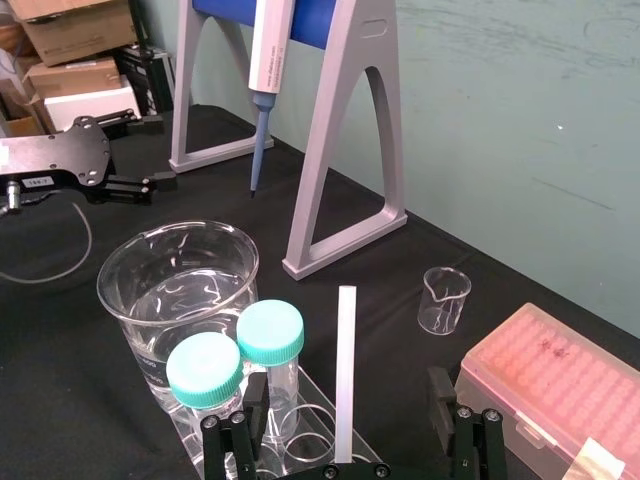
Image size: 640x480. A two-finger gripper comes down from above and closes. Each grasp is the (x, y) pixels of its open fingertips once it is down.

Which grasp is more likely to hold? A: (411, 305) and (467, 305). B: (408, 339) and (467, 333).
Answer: A

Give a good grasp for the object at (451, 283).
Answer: [[407, 296], [474, 317]]

